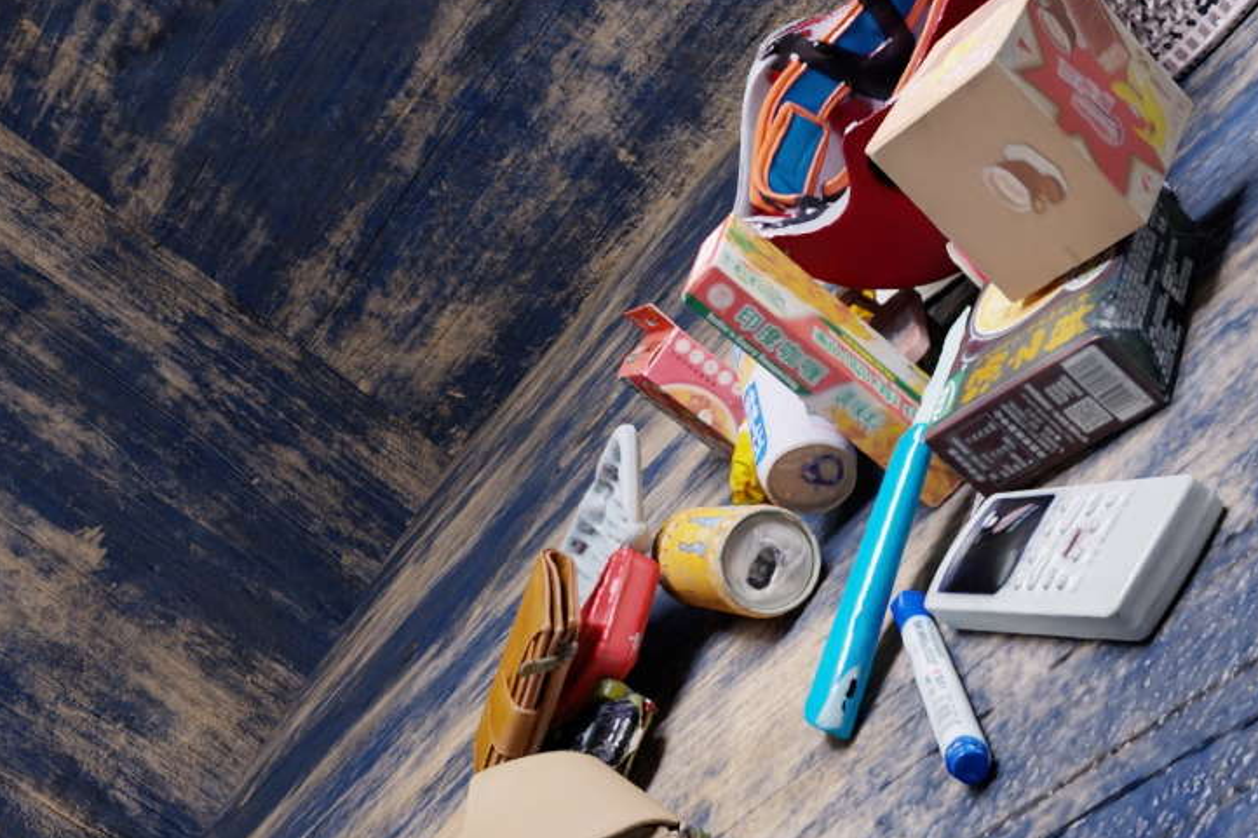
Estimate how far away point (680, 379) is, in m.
1.121
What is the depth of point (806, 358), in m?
0.746
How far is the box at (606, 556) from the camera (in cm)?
97.2
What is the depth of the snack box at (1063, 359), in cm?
68.5
